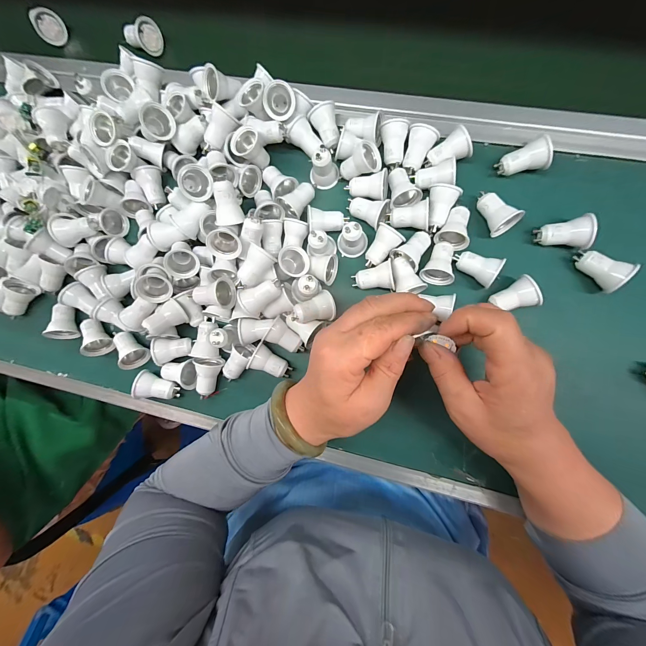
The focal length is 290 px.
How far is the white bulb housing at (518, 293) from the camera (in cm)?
29.2
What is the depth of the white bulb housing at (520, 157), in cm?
29.9
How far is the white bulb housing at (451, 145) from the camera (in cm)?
30.9
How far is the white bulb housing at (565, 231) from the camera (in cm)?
28.6
